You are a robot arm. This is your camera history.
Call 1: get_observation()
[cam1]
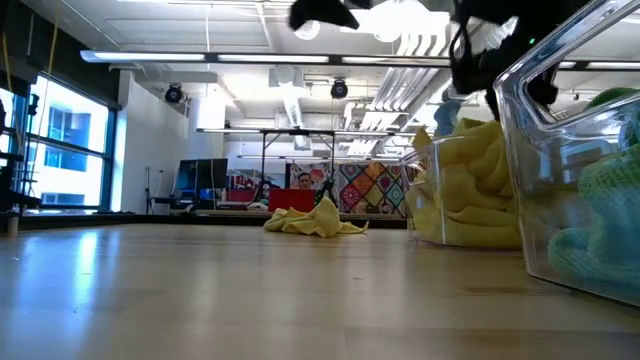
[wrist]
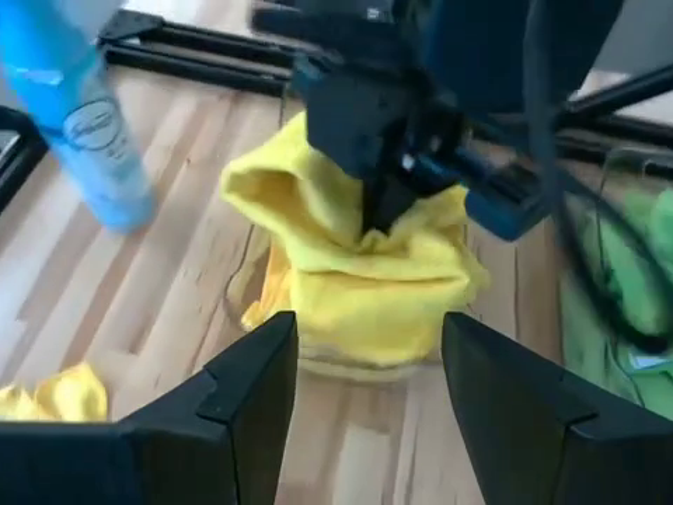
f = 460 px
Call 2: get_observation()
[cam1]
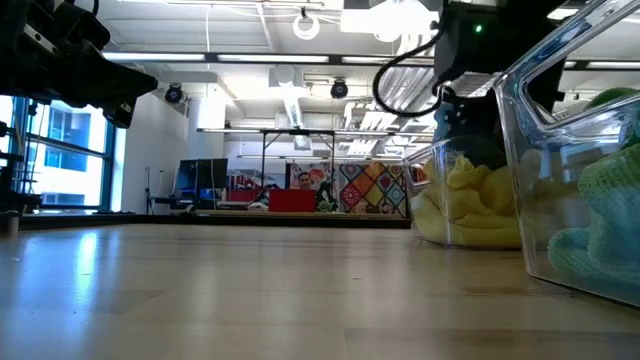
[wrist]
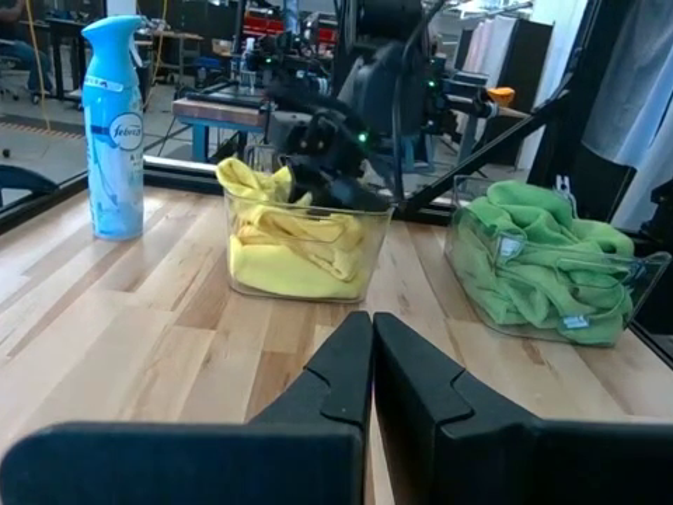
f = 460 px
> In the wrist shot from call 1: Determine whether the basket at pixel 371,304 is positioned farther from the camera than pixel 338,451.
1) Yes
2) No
2
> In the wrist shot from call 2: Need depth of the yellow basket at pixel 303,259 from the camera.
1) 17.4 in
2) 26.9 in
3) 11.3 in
1
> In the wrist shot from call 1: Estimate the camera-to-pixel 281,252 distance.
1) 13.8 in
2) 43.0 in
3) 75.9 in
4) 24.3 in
1
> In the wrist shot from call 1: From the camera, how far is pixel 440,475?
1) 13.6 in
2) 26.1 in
1
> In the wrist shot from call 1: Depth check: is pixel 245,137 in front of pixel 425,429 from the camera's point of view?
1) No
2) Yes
1
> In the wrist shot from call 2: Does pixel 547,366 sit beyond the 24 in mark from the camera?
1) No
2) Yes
1
